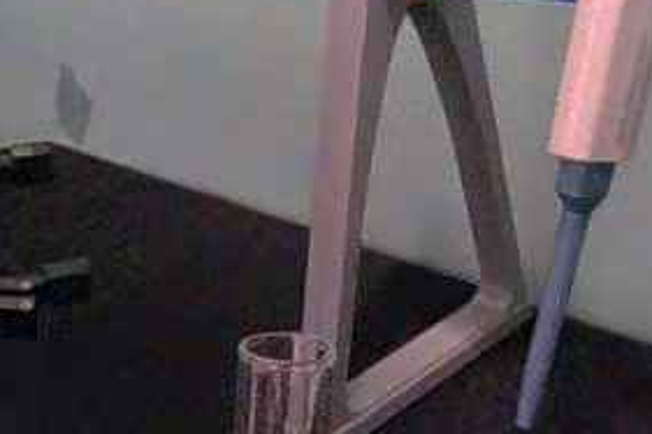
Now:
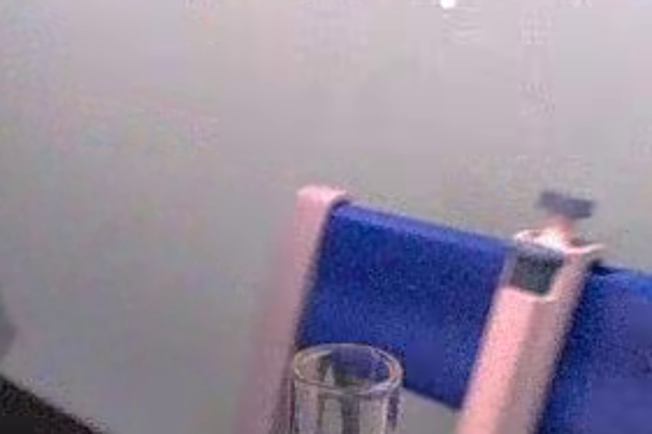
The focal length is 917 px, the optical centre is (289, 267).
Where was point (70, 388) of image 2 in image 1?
[150, 149]
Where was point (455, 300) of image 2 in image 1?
out of view
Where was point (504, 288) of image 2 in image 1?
out of view
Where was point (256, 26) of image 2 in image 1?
out of view
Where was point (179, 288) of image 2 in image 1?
[247, 10]
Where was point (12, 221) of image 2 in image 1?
out of view
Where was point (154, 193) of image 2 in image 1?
out of view
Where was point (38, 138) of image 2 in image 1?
out of view
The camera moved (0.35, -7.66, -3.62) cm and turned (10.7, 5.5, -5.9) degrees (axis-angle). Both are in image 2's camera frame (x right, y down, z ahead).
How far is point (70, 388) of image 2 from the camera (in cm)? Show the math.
Match in image 1: (150, 149)
Lens distortion: small
Without the rotation = (150, 149) rotated by (-10.7, -5.5, 5.9) degrees = (64, 302)
Parallax in y = 302 - 388 = -86 px
Pixels from centre = 302 - 267 = 35 px
Depth = (focal length × move down - pixels from centre × move ahead) / parallax = (917 × (-7.66) - 35 × (-3.62)) / (-86) = (-7024.22 - (-126.7)) / (-86) = -6897.52 / (-86) = 80.2 cm
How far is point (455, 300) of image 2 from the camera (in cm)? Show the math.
Match in image 1: out of view, so can't triangulate
Depth by eye ≈ 36.1 cm
